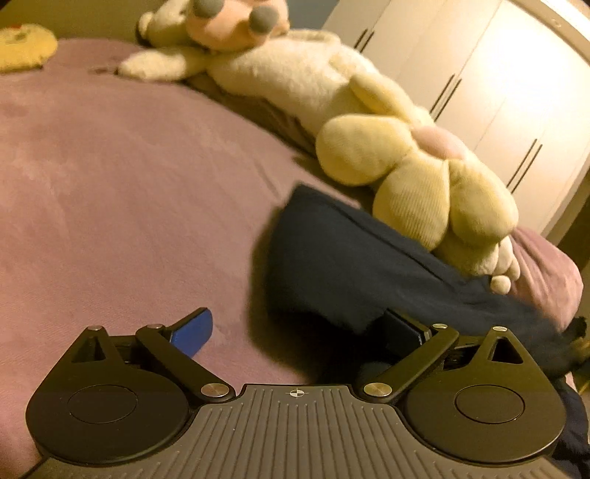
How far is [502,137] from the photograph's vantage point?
147.9cm

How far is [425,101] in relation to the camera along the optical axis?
168.7 centimetres

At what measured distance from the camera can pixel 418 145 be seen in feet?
1.651

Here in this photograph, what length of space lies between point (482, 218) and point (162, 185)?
19.68 inches

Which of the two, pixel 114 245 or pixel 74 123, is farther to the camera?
pixel 74 123

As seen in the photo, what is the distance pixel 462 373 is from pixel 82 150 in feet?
1.291

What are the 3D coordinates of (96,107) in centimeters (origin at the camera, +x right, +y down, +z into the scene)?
(-35.1, -24.5, 34.1)

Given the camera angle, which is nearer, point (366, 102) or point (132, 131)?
point (132, 131)

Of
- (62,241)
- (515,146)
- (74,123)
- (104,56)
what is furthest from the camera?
(515,146)

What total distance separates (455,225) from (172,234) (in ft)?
1.474

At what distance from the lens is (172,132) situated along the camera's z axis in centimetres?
39.9

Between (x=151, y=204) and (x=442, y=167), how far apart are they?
1.611 feet

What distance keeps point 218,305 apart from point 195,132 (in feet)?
1.201

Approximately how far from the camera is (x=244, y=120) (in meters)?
0.650

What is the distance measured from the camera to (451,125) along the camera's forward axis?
1.653m

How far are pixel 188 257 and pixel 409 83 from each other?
7.030 feet

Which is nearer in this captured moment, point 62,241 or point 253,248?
point 62,241

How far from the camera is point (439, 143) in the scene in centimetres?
49.0

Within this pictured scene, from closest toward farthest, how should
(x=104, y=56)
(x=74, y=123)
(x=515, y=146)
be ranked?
(x=74, y=123), (x=104, y=56), (x=515, y=146)

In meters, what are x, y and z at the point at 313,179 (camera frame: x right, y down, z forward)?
(0.034, -0.133, 0.531)

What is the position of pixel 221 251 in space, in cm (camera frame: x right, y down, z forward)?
(-7.1, 0.4, 25.6)

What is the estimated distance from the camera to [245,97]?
26.99 inches

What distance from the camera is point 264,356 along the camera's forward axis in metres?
0.193
